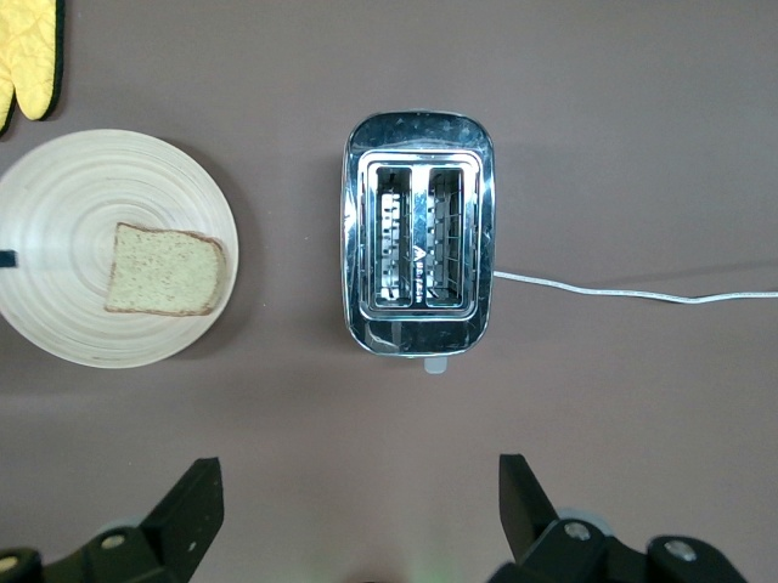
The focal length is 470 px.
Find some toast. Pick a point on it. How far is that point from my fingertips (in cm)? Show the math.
Where the fingertips would meet: at (360, 464), depth ~ 16.4 cm
Toast: at (163, 269), depth ~ 63.0 cm
Forward = object depth - fingertip depth = 63.0 - 16.4 = 46.6 cm
Right of the fingertips ~ -29.7 cm
Down from the fingertips ~ -9.3 cm
Distance = sqrt(forward**2 + right**2 + down**2) = sqrt(46.6**2 + (-29.7)**2 + (-9.3)**2) = 56.0 cm
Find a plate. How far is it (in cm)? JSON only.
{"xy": [72, 207], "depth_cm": 61.0}
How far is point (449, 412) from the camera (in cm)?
68.3
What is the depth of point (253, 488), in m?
0.69
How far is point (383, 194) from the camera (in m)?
0.50
